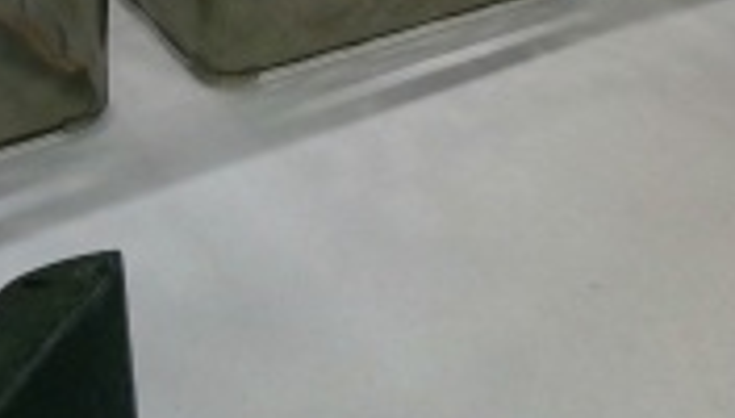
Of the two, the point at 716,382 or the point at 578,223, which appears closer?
the point at 716,382

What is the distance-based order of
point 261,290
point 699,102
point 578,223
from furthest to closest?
point 699,102 > point 578,223 > point 261,290

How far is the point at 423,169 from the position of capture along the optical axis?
22.4 centimetres

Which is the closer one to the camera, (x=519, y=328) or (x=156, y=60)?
(x=519, y=328)

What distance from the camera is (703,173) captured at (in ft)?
0.804

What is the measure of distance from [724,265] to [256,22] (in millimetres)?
129

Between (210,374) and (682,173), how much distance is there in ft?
0.467

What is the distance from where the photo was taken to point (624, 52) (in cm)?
28.4

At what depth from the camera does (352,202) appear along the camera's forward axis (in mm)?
210

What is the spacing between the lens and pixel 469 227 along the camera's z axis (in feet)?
0.692

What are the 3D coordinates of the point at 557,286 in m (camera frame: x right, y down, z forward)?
(0.043, 0.018, 0.203)

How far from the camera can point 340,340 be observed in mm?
180

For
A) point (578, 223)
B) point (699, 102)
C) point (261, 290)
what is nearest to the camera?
point (261, 290)

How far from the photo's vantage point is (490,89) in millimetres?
254

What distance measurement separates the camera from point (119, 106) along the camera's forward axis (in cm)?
21.9

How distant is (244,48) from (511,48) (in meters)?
0.088

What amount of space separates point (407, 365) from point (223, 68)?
3.71 inches

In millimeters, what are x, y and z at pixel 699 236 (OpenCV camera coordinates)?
(84, 7, 225)

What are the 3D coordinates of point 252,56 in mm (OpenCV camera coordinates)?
(-29, -38, 230)

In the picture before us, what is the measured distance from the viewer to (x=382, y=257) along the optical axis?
199 millimetres

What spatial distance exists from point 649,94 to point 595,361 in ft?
0.366

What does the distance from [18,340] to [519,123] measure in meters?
0.187

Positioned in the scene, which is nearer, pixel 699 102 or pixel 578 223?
pixel 578 223
